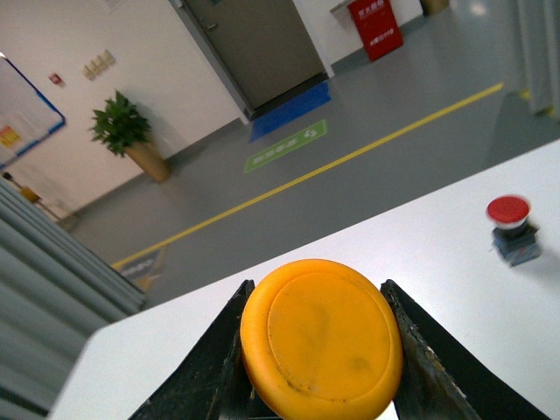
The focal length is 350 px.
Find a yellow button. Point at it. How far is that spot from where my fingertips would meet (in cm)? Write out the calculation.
Where the fingertips would meet: pixel (308, 292), depth ~ 10.0 cm
Yellow button: pixel (321, 339), depth ~ 7.6 cm
Forward = object depth - fingertip depth = 7.6 - 10.0 = -2.4 cm
Right of the fingertips ~ 0.1 cm
Down from the fingertips ~ 0.5 cm
Straight-line distance = sqrt(forward**2 + right**2 + down**2) = sqrt((-2.4)**2 + 0.1**2 + 0.5**2) = 2.5 cm
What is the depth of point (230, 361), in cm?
6.8
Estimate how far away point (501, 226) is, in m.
0.353
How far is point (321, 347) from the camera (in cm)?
7.5
